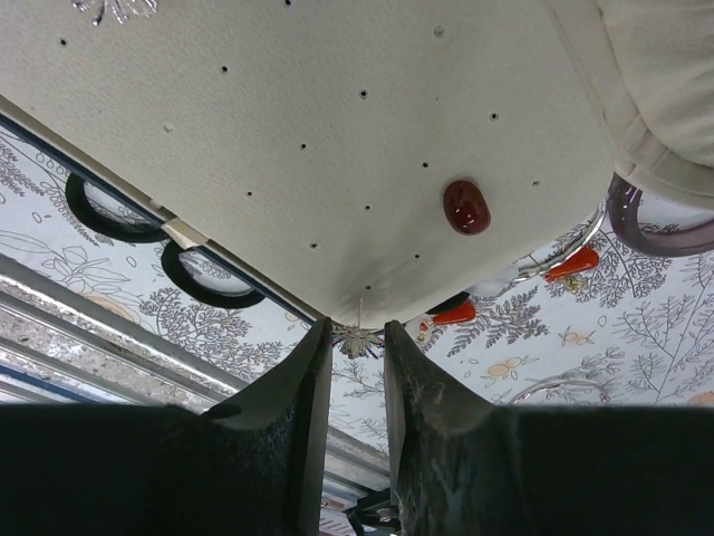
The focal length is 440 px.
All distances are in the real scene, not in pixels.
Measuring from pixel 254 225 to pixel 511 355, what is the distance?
0.565 feet

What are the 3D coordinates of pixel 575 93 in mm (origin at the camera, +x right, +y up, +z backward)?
(52, 44, -106)

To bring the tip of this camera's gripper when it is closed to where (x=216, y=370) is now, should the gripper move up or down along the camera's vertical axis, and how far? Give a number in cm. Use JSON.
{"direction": "down", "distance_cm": 3.2}

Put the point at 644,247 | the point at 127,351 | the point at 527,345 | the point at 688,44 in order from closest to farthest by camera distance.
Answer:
the point at 688,44, the point at 644,247, the point at 127,351, the point at 527,345

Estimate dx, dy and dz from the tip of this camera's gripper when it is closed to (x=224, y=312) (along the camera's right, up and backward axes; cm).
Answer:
(-6.1, 0.1, -4.9)

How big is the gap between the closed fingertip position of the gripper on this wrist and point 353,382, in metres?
0.104

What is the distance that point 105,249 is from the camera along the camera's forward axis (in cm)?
16.9

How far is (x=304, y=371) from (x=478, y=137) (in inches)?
2.87

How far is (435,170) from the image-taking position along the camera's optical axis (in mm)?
119

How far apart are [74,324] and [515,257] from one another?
189mm

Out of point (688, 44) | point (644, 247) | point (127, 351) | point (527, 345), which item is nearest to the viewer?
point (688, 44)

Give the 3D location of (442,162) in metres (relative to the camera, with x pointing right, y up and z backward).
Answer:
(0.022, 0.030, -0.117)

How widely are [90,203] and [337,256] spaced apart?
0.305 feet

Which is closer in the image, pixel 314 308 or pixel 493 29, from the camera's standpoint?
pixel 493 29

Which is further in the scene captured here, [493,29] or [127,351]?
[127,351]

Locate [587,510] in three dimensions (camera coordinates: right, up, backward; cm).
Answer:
(1.5, -1.6, -2.9)

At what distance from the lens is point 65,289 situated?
7.12 inches

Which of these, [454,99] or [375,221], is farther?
[375,221]

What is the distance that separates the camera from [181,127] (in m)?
0.105

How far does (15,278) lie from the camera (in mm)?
175

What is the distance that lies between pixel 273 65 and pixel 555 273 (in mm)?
152

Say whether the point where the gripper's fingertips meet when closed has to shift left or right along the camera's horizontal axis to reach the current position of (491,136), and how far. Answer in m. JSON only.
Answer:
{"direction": "right", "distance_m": 0.034}

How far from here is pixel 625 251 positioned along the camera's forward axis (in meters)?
0.194

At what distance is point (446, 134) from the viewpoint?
111 mm

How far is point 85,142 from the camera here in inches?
4.18

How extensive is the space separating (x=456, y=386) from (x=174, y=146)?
88 mm

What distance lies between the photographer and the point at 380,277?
0.478 feet
